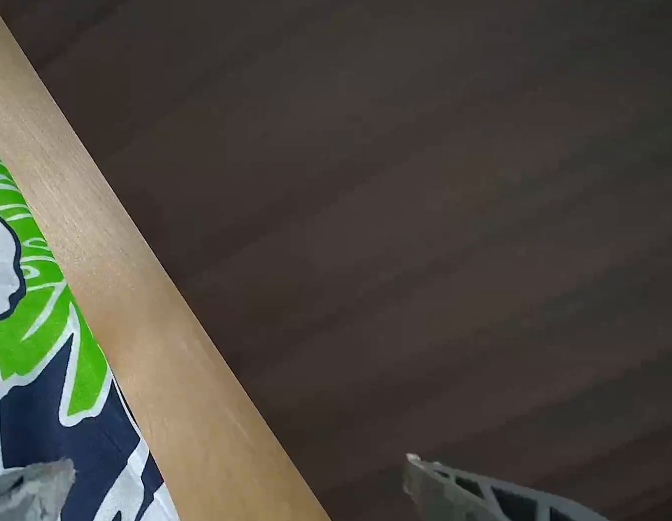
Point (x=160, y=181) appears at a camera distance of 851 millimetres.
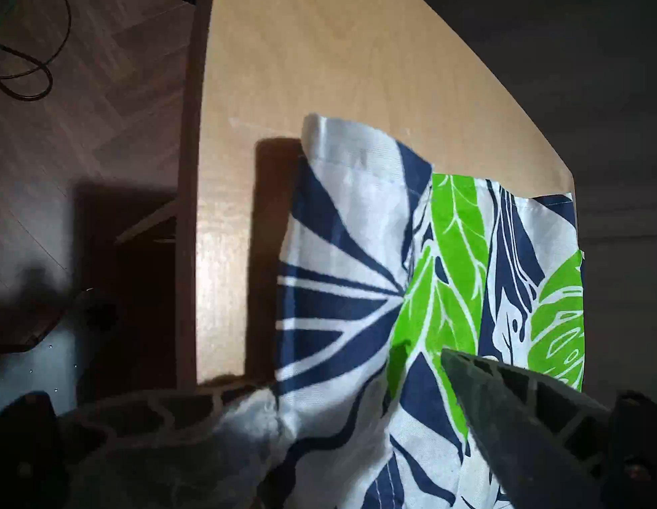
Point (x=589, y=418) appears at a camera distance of 56 millimetres.
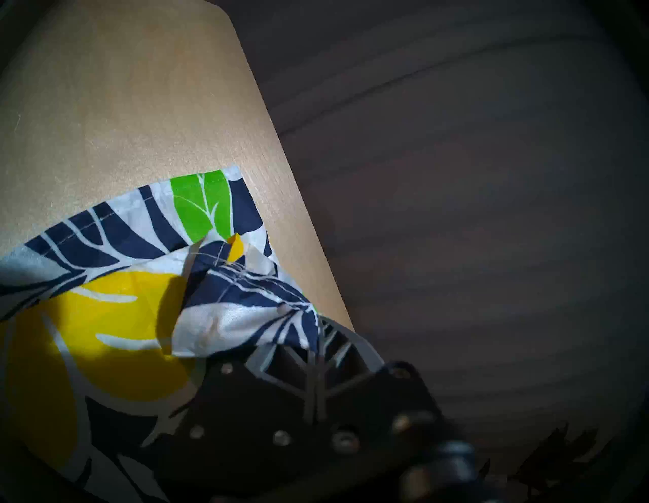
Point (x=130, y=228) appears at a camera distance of 120 millimetres.
